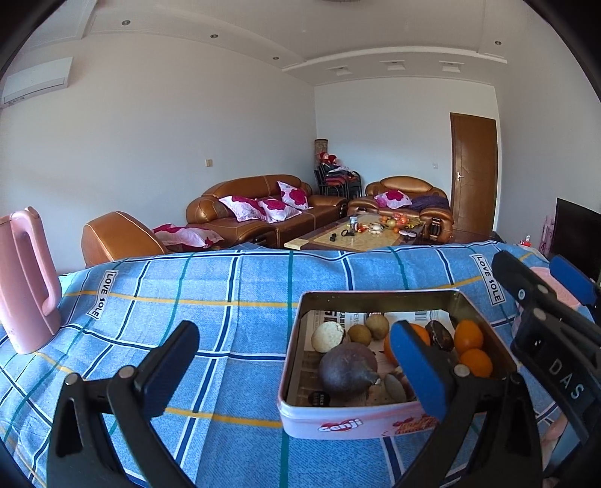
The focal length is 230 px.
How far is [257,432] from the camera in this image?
0.14m

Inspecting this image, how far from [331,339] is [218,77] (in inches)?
128.00

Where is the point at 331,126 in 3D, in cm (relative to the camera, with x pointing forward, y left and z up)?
(393.6, -72.8, 254.9)

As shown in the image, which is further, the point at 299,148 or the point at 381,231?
the point at 299,148

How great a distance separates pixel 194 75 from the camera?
6.255ft

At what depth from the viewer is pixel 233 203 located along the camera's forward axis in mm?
2235

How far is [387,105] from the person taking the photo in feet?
10.64

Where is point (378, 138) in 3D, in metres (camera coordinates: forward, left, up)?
(3.564, -1.522, 2.143)

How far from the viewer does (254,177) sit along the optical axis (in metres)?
2.85

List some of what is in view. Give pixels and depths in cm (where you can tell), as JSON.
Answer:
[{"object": "pink tin", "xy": [338, 424], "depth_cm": 12.2}, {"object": "pink pitcher", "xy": [26, 282]}, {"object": "blue cloth", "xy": [225, 300], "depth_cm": 29.0}, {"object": "big dark purple fruit", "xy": [348, 368], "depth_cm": 15.3}]

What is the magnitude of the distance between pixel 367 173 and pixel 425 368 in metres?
4.32

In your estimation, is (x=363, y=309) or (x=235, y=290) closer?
(x=363, y=309)

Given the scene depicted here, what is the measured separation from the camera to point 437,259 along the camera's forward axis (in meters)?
0.30

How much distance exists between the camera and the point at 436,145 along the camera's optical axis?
3.06 meters

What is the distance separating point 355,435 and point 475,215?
438.1 centimetres

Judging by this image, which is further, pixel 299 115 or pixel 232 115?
pixel 299 115

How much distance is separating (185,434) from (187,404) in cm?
3.4

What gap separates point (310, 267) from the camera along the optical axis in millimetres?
310
